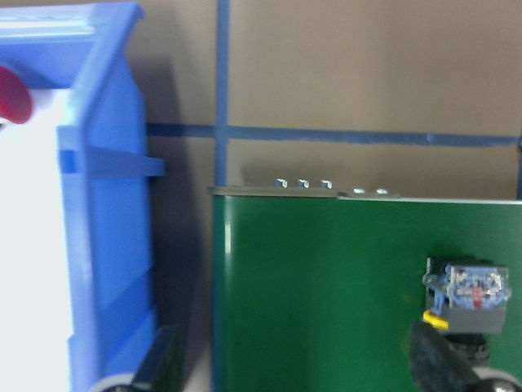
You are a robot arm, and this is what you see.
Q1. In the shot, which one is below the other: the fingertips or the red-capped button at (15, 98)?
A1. the fingertips

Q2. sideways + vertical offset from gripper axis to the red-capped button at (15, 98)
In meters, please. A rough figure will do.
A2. 0.17 meters to the left / 0.11 meters up

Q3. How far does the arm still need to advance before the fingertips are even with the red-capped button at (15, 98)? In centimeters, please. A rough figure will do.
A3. 10 centimeters

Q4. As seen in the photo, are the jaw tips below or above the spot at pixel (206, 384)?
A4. above

